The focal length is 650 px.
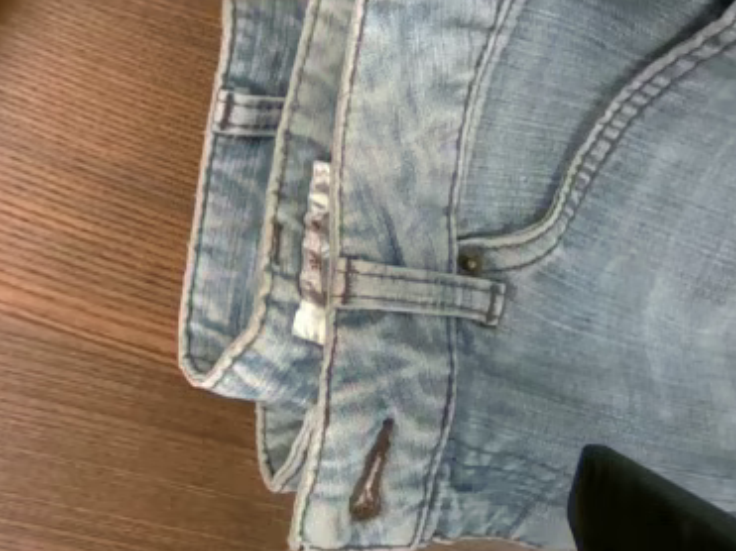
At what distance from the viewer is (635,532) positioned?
0.285 feet

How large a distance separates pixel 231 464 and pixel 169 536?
0.03m

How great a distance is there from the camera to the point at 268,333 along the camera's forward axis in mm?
161

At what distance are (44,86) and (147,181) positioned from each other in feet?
0.14

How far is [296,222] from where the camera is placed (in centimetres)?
16.1

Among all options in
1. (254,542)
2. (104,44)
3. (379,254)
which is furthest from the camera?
(254,542)

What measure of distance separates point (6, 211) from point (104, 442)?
3.13 inches

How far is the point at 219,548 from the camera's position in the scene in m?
0.21

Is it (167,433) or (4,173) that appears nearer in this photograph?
(4,173)

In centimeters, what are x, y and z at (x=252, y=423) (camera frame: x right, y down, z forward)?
(-3.9, 4.9, 21.2)

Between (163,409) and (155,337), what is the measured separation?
24 millimetres

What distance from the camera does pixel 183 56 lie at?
0.20m

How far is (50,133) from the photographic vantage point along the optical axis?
185 millimetres

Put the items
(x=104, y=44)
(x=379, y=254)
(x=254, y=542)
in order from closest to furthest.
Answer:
(x=379, y=254) → (x=104, y=44) → (x=254, y=542)

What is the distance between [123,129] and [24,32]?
0.136ft

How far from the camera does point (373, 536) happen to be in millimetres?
177

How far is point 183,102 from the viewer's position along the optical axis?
0.20 m

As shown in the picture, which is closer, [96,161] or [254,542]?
[96,161]

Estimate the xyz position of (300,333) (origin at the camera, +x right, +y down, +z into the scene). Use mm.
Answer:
(-18, 15, 163)

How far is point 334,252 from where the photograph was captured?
6.20 inches

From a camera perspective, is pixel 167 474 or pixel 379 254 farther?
pixel 167 474

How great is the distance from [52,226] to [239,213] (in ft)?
0.19

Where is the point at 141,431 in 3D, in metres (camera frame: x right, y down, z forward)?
(-0.073, 0.050, 0.202)
